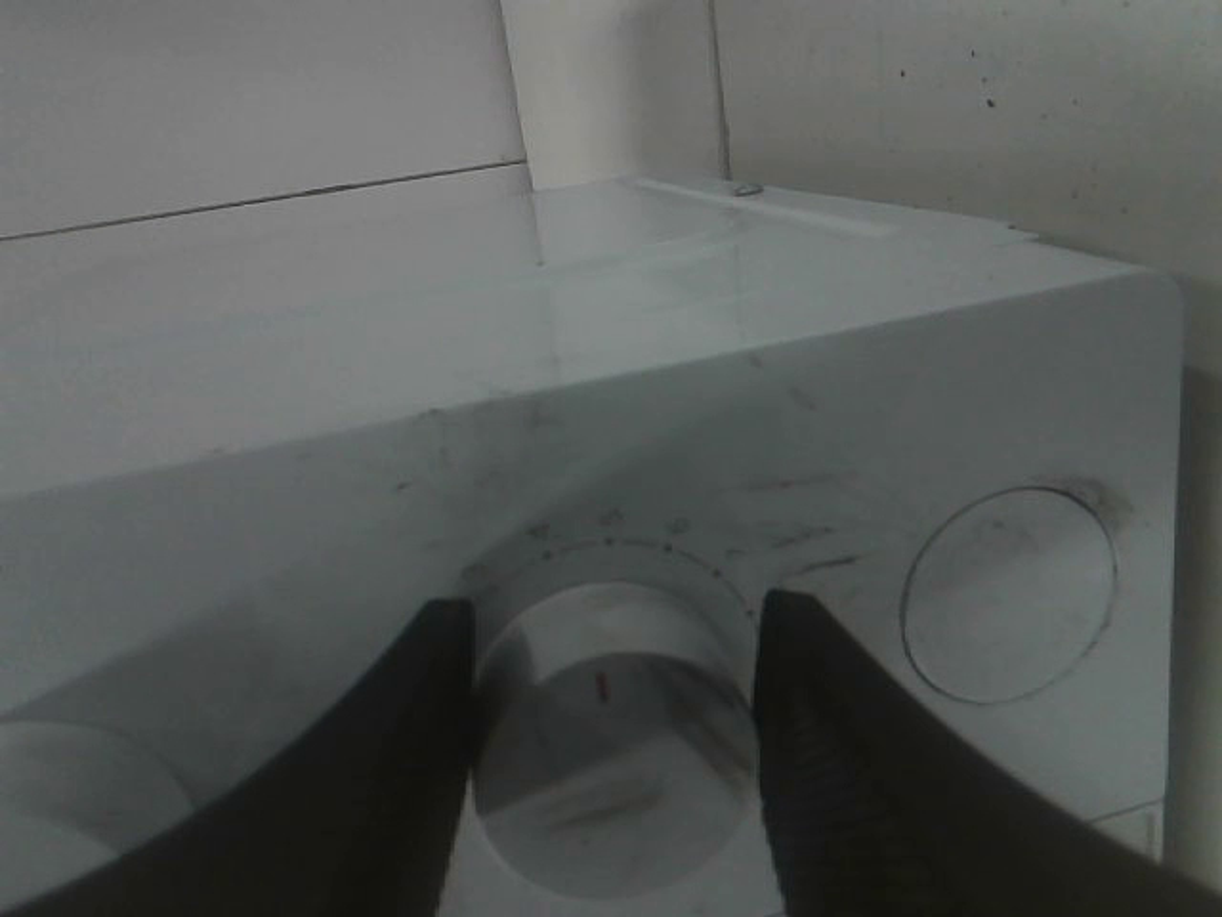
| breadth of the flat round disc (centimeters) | 4 |
